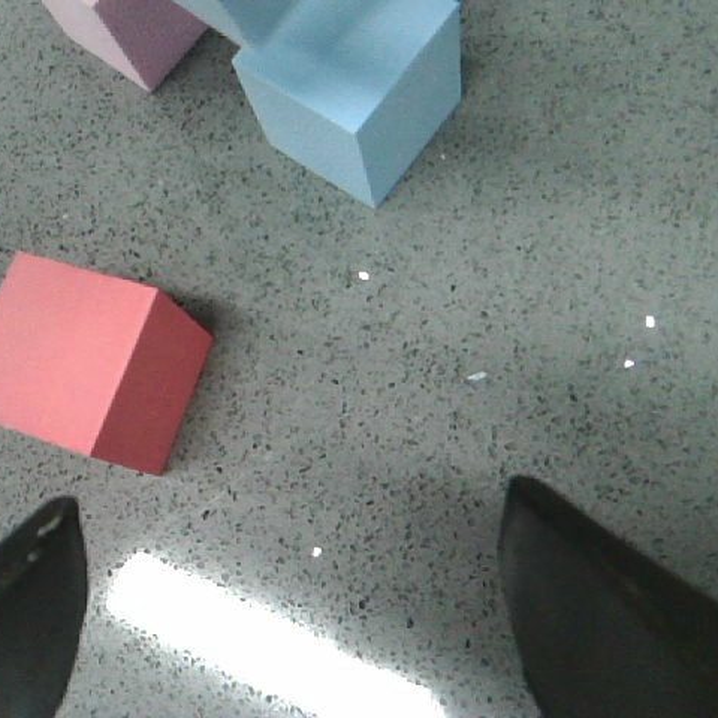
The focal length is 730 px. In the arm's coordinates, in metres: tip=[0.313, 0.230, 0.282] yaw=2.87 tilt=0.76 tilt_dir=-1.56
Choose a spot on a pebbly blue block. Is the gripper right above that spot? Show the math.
Pebbly blue block: at (352, 86)
Where the gripper would land: (419, 586)
Gap right in the image ≈ -0.003 m
Gap up in the image ≈ 0.163 m
Image right, in the arm's axes = (cos(yaw), sin(yaw)) = (cos(2.87), sin(2.87)) = (-0.963, 0.268)
Image up, in the arm's axes = (-sin(yaw), cos(yaw)) = (-0.268, -0.963)
Move = gap right · image right + gap up · image up = -0.003 · (-0.963, 0.268) + 0.163 · (-0.268, -0.963) = (-0.041, -0.158) m
New position = tip + move = (0.313, 0.230) + (-0.041, -0.158) = (0.272, 0.072) m
Length of the move = √((-0.041)² + (-0.158)²) = 0.163 m
Lined up (within 0.02 m)? 0.163 ≥ 0.02, so no
